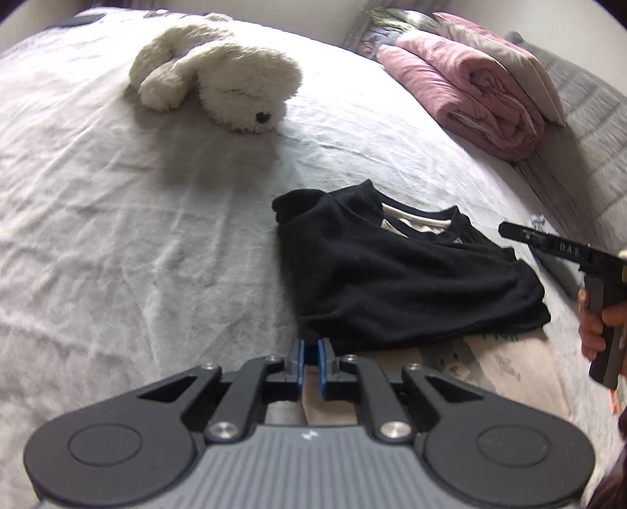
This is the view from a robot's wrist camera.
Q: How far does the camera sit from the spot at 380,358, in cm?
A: approx. 20.2cm
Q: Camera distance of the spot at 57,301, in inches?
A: approx. 5.3in
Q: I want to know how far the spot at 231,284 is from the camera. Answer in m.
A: approx. 0.196m
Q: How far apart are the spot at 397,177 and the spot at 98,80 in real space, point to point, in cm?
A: approx. 49.0cm
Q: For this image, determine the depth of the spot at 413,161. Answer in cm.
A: approx. 45.1cm
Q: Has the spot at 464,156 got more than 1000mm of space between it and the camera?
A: no
